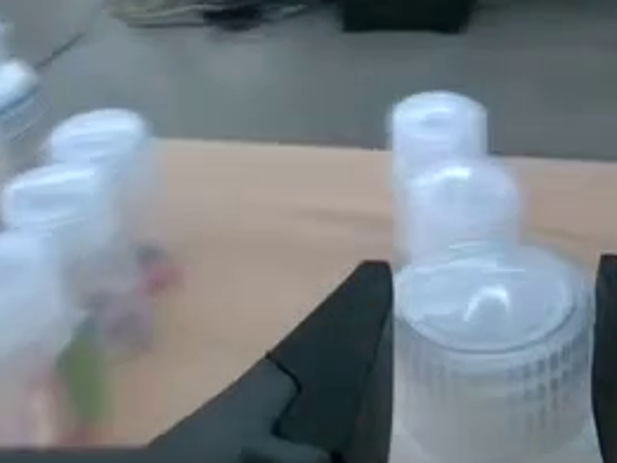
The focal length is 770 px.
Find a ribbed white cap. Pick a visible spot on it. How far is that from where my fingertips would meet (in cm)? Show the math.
Where the fingertips would meet: at (473, 295), depth ≈ 10.9 cm
Ribbed white cap: at (495, 310), depth ≈ 10.9 cm
Ahead = object depth − fingertip depth = 10.9 − 10.9 = 0.0 cm
Right of the fingertips ≈ 0.3 cm
Down from the fingertips ≈ 0.2 cm
Distance = √(ahead² + right² + down²) = √(0.0² + 0.3² + 0.2²) = 0.4 cm
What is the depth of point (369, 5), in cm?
282.8
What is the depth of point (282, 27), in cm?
294.3
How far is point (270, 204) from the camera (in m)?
0.323
